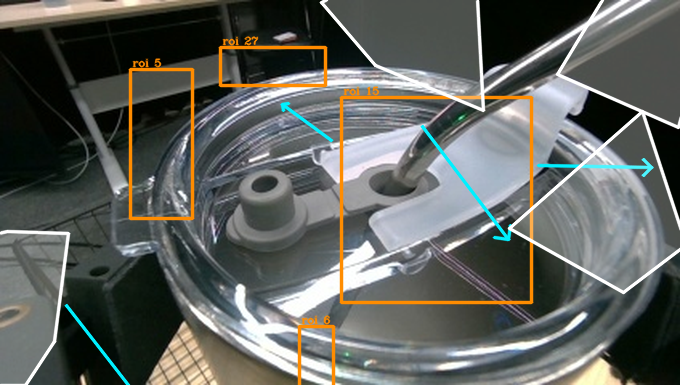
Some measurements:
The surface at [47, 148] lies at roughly 143 centimeters from the camera.
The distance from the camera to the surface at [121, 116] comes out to 188 centimeters.
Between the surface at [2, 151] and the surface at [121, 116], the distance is 56 centimeters.
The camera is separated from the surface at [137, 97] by 173 centimeters.
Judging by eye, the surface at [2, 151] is 141 centimeters from the camera.
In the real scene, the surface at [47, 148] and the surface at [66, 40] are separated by 46 centimeters, point to point.
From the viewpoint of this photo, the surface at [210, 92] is 216 centimeters away.
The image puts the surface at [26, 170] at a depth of 148 centimeters.
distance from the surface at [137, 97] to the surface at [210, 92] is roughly 50 centimeters
